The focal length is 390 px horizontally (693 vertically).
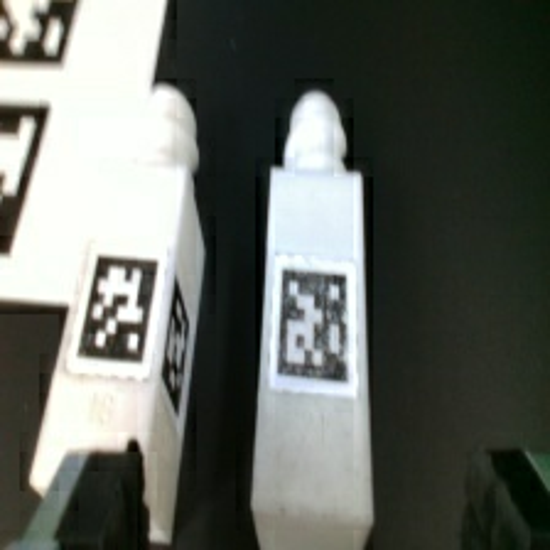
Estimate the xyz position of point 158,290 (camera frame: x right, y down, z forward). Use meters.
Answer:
(-0.036, 0.003, 0.114)

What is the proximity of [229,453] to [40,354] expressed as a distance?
2.91 inches

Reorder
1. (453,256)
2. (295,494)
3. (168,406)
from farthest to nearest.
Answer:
(453,256) > (168,406) > (295,494)

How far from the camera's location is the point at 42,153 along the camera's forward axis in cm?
16.9

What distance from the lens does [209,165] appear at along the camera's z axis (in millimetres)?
166

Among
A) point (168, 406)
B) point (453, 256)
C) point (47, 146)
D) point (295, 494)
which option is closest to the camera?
point (295, 494)

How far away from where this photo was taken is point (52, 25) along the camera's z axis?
0.193 metres

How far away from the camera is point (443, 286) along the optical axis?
14.6 cm

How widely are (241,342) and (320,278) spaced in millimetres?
40

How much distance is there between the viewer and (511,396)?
13.2 cm

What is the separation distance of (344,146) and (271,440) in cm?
7.2

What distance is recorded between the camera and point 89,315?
11.3 cm

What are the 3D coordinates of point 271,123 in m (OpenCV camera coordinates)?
(-0.003, -0.037, 0.172)

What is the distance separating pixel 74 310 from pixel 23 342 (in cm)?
4.7

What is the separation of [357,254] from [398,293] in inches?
1.48

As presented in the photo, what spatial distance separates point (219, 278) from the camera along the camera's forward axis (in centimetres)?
14.9

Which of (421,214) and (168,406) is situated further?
(421,214)

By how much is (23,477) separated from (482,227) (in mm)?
174

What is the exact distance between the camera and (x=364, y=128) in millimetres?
170

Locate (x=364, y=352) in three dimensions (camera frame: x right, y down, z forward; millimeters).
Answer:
(23, 13, 106)

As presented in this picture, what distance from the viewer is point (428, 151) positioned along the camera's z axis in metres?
0.165

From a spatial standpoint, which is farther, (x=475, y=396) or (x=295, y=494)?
(x=475, y=396)
